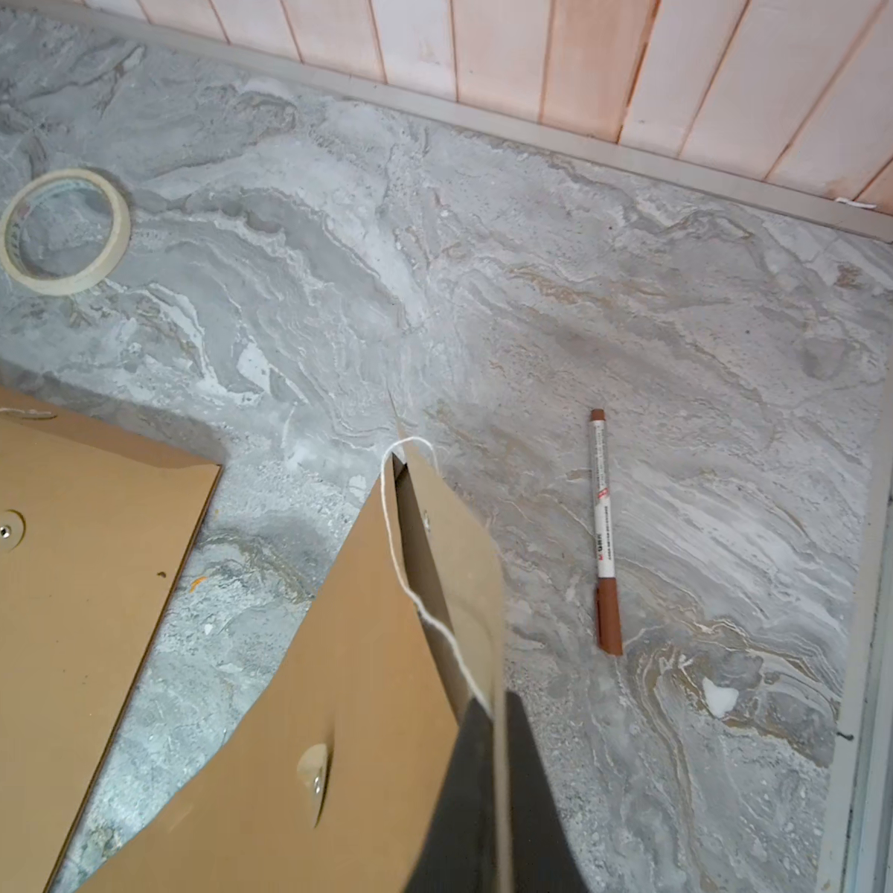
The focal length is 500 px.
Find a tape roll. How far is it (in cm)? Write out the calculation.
Position in the image: (62, 181)
Edge pixels: (16, 280), (111, 184)
Size in the image = √((111 - 16)² + (280 - 184)²) = 135 px
Physical size ≈ 9.4 cm
Depth = focal length × physical size / size in the image = 500 × 9.4 / 135 = 34.8 cm
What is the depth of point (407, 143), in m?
0.387
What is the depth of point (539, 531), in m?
0.319
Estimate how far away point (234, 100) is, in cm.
40.1
